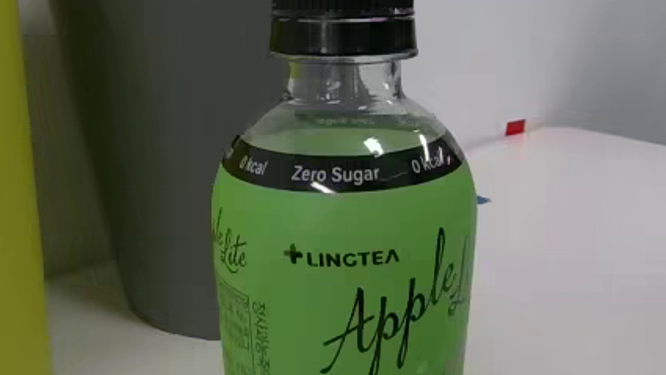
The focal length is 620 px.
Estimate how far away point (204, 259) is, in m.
0.345
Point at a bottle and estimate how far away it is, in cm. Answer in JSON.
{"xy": [347, 363], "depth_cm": 13.1}
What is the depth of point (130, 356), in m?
0.356
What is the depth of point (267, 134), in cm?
13.0
